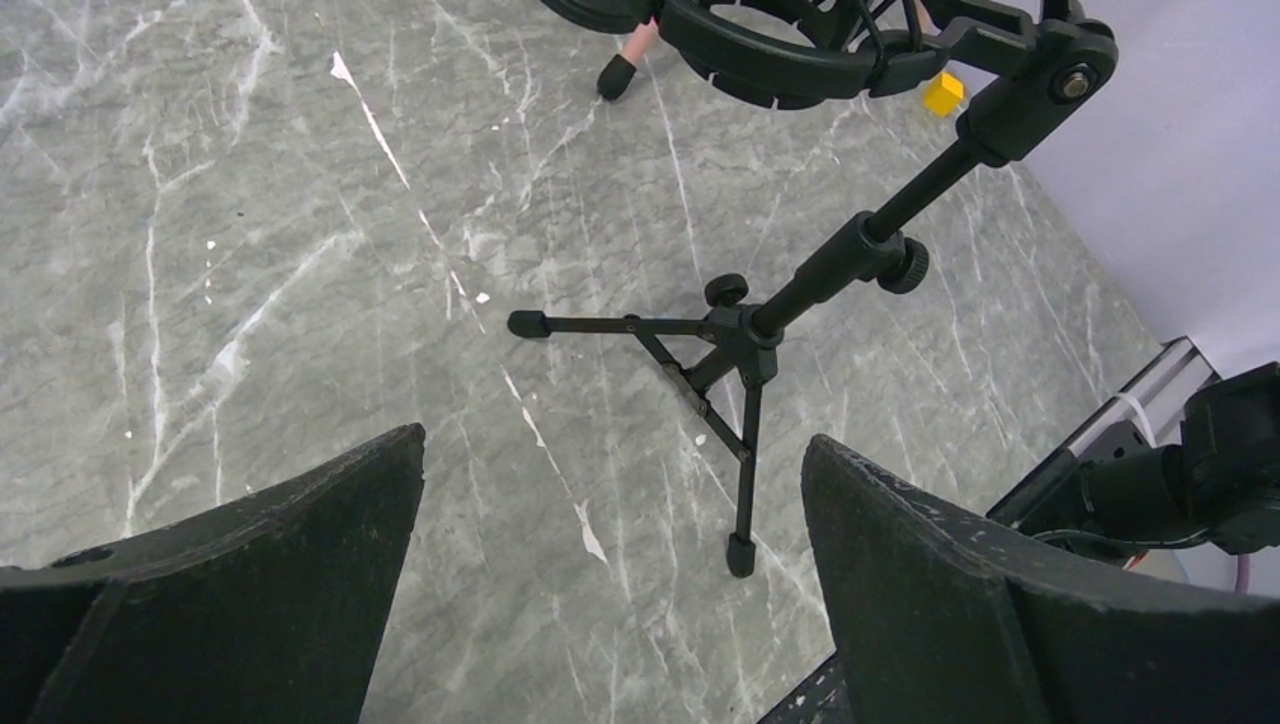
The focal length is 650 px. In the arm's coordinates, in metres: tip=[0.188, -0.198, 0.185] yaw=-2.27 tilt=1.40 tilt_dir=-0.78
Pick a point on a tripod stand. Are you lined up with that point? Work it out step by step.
Tripod stand: pixel (1028, 101)
Going straight down, the gripper lands at: (464, 575)
Gap right in the picture ≈ 0.095 m
Gap up in the picture ≈ 0.093 m
Picture right, in the arm's axes = (cos(yaw), sin(yaw)) = (cos(-2.27), sin(-2.27)) = (-0.644, -0.765)
Picture up, in the arm's axes = (-sin(yaw), cos(yaw)) = (0.765, -0.644)
Move = gap right × picture right + gap up × picture up = 0.095 × (-0.644, -0.765) + 0.093 × (0.765, -0.644) = (0.010, -0.133) m
Target = tip + move = (0.188, -0.198) + (0.010, -0.133) = (0.198, -0.331) m
Distance to move = √(0.010² + (-0.133)²) = 0.133 m
Lined up (within 0.02 m)? 0.133 ≥ 0.02, so no
